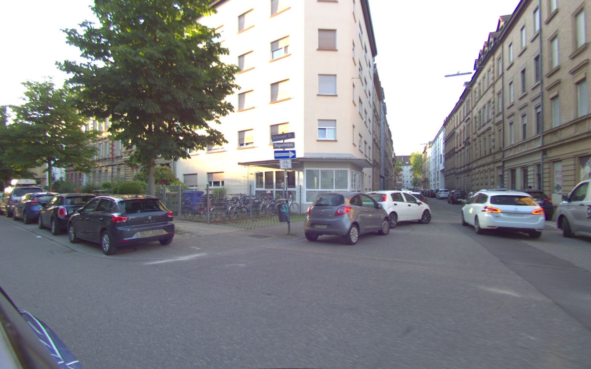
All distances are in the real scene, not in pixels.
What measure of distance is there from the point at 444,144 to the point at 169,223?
70.7m

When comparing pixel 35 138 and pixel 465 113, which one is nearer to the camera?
pixel 35 138

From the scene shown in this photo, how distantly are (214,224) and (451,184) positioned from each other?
183 ft

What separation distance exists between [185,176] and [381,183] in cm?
3171

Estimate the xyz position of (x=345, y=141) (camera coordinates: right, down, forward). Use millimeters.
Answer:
(3379, -2565, 19165)

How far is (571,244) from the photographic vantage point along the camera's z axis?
8.57 m

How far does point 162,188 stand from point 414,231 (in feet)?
41.0

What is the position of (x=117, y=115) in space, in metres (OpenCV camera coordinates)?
(-6.30, -2.40, 11.11)

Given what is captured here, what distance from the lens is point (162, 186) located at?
16222 millimetres

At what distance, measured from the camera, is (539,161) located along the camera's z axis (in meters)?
21.0

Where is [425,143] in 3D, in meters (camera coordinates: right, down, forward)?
(18.57, -5.32, 42.35)

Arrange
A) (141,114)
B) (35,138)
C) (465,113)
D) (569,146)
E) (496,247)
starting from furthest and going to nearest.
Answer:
1. (465,113)
2. (35,138)
3. (569,146)
4. (141,114)
5. (496,247)

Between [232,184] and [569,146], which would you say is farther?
[232,184]

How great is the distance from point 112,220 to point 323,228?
541 centimetres

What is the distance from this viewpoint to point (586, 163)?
16022mm

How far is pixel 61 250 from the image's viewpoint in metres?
8.44

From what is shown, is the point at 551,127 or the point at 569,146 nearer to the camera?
the point at 569,146

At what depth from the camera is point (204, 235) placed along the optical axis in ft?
35.3

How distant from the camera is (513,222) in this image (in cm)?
902

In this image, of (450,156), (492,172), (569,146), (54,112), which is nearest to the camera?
(569,146)

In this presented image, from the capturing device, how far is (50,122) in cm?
1864

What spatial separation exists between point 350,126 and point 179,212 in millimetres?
11474

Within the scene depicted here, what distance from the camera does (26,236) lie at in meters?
11.0
